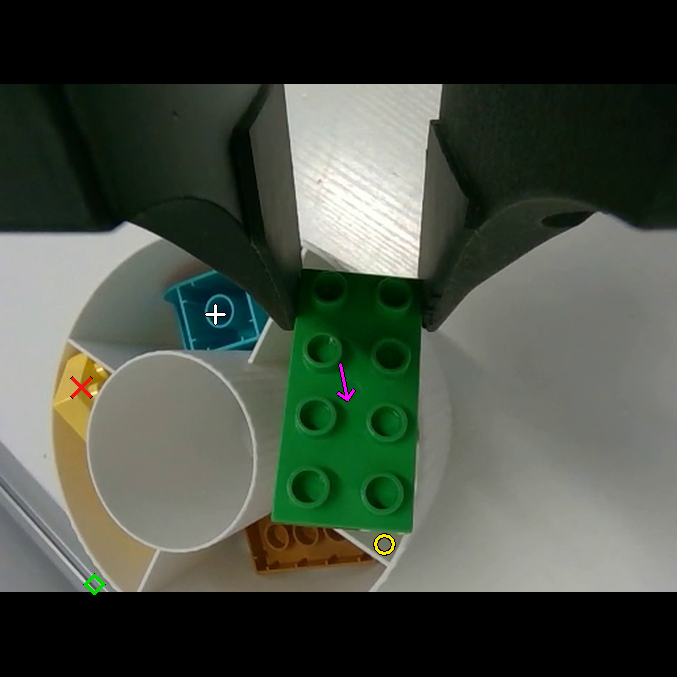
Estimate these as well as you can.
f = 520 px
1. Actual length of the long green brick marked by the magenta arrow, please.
64 millimetres
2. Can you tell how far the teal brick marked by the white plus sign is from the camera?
208 millimetres
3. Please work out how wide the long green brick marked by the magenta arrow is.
32 millimetres
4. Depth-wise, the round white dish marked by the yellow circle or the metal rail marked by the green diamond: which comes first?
the round white dish
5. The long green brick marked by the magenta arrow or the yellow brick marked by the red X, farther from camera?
the yellow brick
